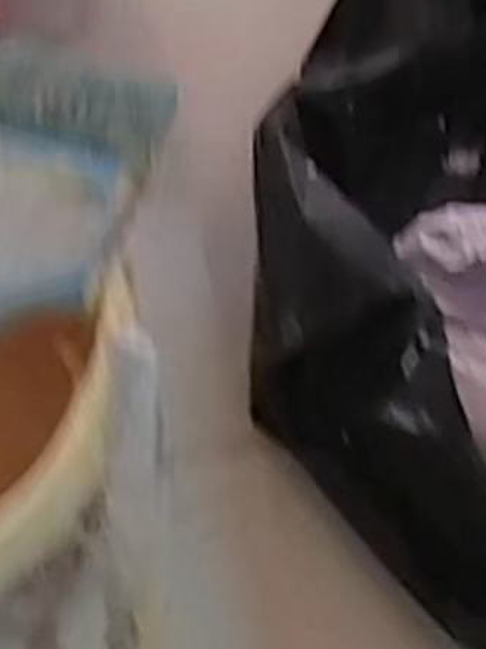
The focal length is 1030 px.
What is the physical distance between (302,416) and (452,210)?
0.130 m

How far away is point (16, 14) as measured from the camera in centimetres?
53.4

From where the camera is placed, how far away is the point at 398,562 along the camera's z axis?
44.6 cm

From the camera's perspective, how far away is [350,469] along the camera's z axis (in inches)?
17.39

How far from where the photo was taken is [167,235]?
0.568 m

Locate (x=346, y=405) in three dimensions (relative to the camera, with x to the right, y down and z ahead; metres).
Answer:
(0.042, 0.032, 0.437)

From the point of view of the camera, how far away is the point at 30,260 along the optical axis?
0.980 ft

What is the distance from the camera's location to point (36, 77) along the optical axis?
12.77 inches

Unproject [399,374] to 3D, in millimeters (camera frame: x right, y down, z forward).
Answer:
(64, 20, 436)

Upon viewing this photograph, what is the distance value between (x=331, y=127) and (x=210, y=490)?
0.608 ft

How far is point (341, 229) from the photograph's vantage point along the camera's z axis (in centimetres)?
44.5

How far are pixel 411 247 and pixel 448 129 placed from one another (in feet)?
0.307

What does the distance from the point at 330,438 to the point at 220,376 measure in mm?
110

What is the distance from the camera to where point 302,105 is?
507 millimetres

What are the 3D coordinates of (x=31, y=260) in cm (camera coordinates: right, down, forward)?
(-6.2, -1.9, 29.8)

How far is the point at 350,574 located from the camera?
1.613 ft
